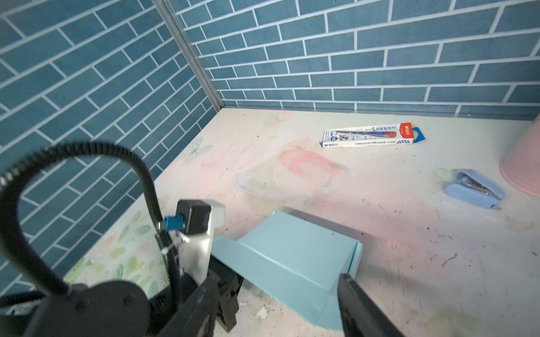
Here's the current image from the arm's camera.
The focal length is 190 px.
If I push the box near (391, 134) from its right side, will it move away from the centre or toward the centre of the photo?
Answer:
toward the centre
Of left or right, which half of the picture contains the box near (391, 134)?
Answer:
right
